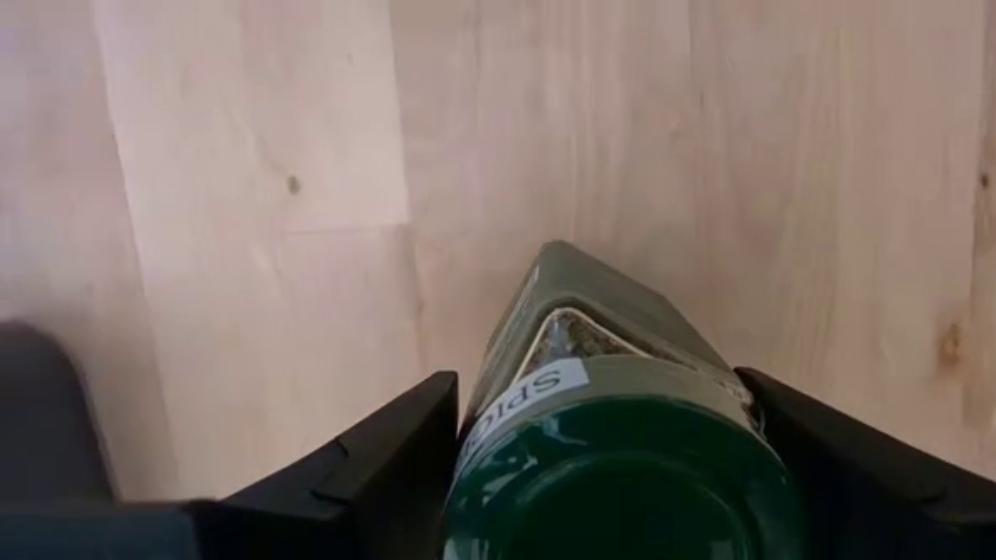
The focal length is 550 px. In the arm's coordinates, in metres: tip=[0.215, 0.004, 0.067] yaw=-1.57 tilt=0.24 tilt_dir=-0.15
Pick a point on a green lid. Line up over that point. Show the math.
Green lid: at (480, 503)
Where the gripper would land: (592, 404)
Error right in the picture ≈ -0.019 m
Error up in the picture ≈ 0.001 m
Picture right, in the arm's axes = (cos(yaw), sin(yaw)) = (cos(-1.57), sin(-1.57)) = (0.001, -1.000)
Picture up, in the arm's axes = (-sin(yaw), cos(yaw)) = (1.000, 0.001)
Move = error right * picture right + error up * picture up = -0.019 * (0.001, -1.000) + 0.001 * (1.000, 0.001) = (0.001, 0.019) m
New position = tip + move = (0.215, 0.004) + (0.001, 0.019) = (0.216, 0.023) m
Length of the move = sqrt(0.001^2 + 0.019^2) = 0.019 m
Already lined up (within 0.02 m)? 0.019 < 0.02, so yes
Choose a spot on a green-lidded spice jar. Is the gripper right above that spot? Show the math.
Green-lidded spice jar: at (579, 364)
Where the gripper would land: (592, 404)
Error right in the picture ≈ -0.006 m
Error up in the picture ≈ 0.016 m
Picture right, in the arm's axes = (cos(yaw), sin(yaw)) = (cos(-1.57), sin(-1.57)) = (0.001, -1.000)
Picture up, in the arm's axes = (-sin(yaw), cos(yaw)) = (1.000, 0.001)
Move = error right * picture right + error up * picture up = -0.006 * (0.001, -1.000) + 0.016 * (1.000, 0.001) = (0.016, 0.006) m
New position = tip + move = (0.215, 0.004) + (0.016, 0.006) = (0.231, 0.010) m
Length of the move = sqrt(0.016^2 + 0.006^2) = 0.017 m
Lined up (within 0.02 m)? 0.017 < 0.02, so yes
